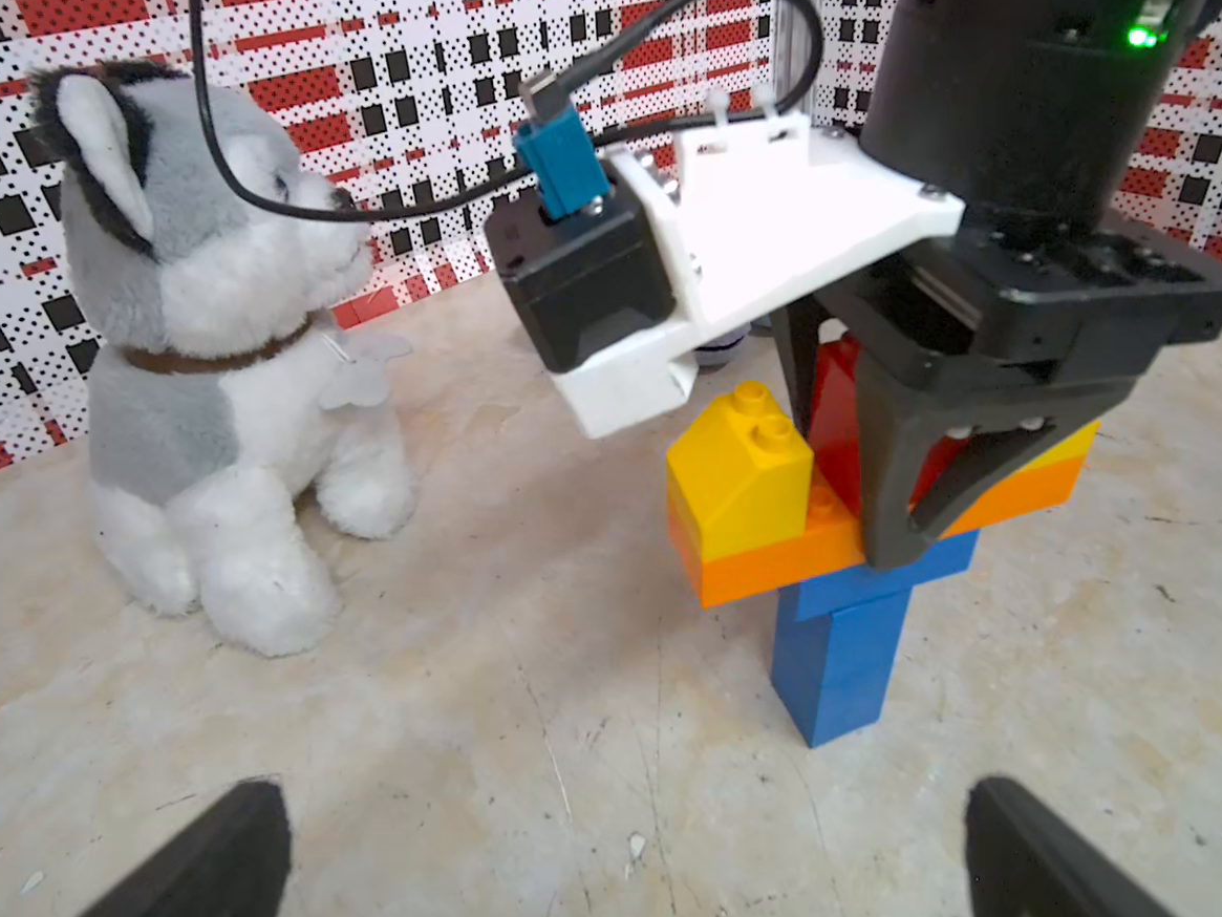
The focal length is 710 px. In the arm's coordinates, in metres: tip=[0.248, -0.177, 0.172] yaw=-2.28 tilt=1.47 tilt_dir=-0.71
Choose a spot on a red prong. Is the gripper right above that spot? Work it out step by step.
Red prong: at (830, 413)
Going straight down, the gripper lands: below the image
Error right in the image ≈ 0.062 m
Error up in the image ≈ 0.124 m
Image right, in the arm's axes = (cos(yaw), sin(yaw)) = (cos(-2.28), sin(-2.28)) = (-0.651, -0.759)
Image up, in the arm's axes = (-sin(yaw), cos(yaw)) = (0.759, -0.651)
Move = error right · image right + error up · image up = 0.062 · (-0.651, -0.759) + 0.124 · (0.759, -0.651) = (0.054, -0.128) m
New position = tip + move = (0.248, -0.177) + (0.054, -0.128) = (0.302, -0.305) m
Length of the move = √(0.054² + (-0.128)²) = 0.139 m
Lined up (within 0.02 m)? 0.139 ≥ 0.02, so no
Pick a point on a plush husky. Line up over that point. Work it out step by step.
Plush husky: at (212, 405)
Going straight down, the gripper lands: below the image
Error right in the image ≈ -0.178 m
Error up in the image ≈ 0.206 m
Image right, in the arm's axes = (cos(yaw), sin(yaw)) = (cos(-2.28), sin(-2.28)) = (-0.651, -0.759)
Image up, in the arm's axes = (-sin(yaw), cos(yaw)) = (0.759, -0.651)
Move = error right · image right + error up · image up = -0.178 · (-0.651, -0.759) + 0.206 · (0.759, -0.651) = (0.272, 0.001) m
New position = tip + move = (0.248, -0.177) + (0.272, 0.001) = (0.520, -0.176) m
Length of the move = √(0.272² + 0.001²) = 0.272 m
Already lined up (within 0.02 m)? 0.272 ≥ 0.02, so no
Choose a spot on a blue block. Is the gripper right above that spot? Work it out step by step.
Blue block: at (839, 665)
Going straight down, the gripper lands: below the image
Error right in the image ≈ 0.070 m
Error up in the image ≈ 0.114 m
Image right, in the arm's axes = (cos(yaw), sin(yaw)) = (cos(-2.28), sin(-2.28)) = (-0.651, -0.759)
Image up, in the arm's axes = (-sin(yaw), cos(yaw)) = (0.759, -0.651)
Move = error right · image right + error up · image up = 0.070 · (-0.651, -0.759) + 0.114 · (0.759, -0.651) = (0.041, -0.127) m
New position = tip + move = (0.248, -0.177) + (0.041, -0.127) = (0.289, -0.304) m
Length of the move = √(0.041² + (-0.127)²) = 0.133 m
Lined up (within 0.02 m)? 0.133 ≥ 0.02, so no
